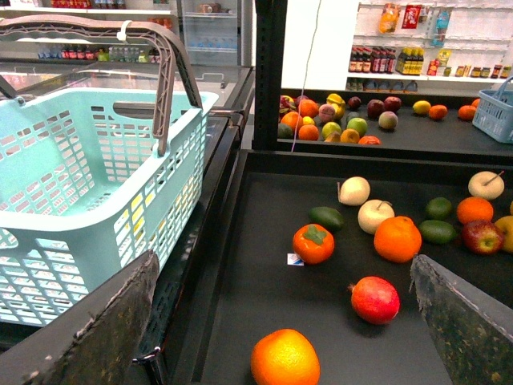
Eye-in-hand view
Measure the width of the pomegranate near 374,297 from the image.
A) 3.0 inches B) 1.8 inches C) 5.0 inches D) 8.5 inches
A
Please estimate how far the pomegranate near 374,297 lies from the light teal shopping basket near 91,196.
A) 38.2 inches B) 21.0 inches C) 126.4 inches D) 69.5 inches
B
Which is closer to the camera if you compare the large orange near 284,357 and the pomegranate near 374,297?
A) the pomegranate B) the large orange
B
